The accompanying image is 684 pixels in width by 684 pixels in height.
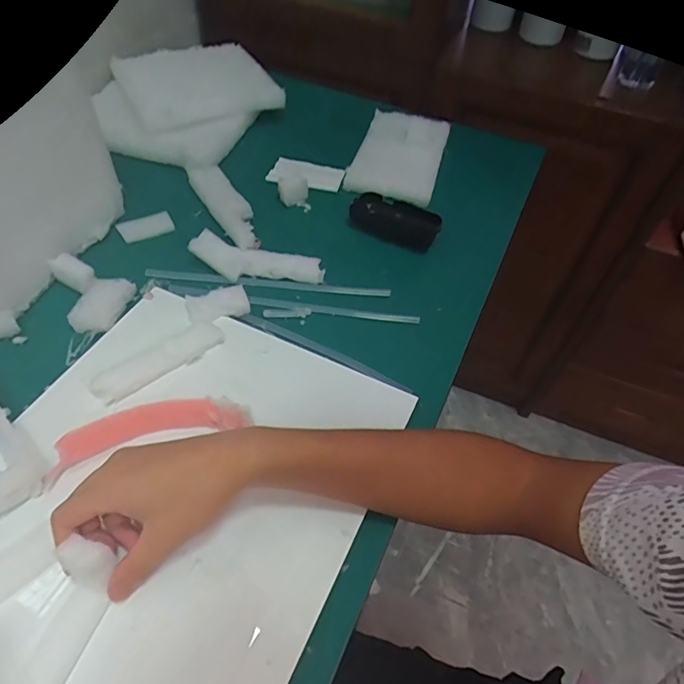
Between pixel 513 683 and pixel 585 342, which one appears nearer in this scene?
pixel 513 683

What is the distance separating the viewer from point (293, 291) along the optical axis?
552 mm

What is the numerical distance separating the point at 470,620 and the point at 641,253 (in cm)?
79.3

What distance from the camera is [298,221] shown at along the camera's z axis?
0.647 meters

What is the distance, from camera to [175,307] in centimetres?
51.6

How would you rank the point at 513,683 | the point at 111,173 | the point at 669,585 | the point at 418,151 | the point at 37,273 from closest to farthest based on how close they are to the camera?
the point at 669,585 < the point at 513,683 < the point at 37,273 < the point at 111,173 < the point at 418,151

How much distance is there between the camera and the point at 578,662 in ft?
3.266

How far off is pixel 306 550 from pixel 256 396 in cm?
15.9

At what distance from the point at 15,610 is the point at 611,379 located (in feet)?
3.811

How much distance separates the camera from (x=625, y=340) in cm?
104.4

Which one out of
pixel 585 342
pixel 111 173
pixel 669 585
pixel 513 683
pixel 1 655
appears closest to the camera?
pixel 669 585

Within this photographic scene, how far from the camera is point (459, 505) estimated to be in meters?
0.365

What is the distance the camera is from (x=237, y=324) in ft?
1.667

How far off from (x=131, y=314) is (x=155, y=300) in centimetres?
2.8

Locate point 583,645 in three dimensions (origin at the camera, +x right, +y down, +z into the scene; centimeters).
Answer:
(48.7, 61.2, 101.6)

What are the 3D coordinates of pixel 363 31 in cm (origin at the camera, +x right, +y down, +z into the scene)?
(3.6, -51.3, 83.0)

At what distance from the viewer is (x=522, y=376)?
1.247m

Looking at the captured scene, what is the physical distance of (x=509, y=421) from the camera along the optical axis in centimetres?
133.4

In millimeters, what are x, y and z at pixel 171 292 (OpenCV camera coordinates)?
(-180, -52, 532)

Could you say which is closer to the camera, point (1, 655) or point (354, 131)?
point (1, 655)

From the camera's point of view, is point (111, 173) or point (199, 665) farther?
point (111, 173)

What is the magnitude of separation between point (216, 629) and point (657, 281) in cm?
90.1

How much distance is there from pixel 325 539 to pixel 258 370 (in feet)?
0.574
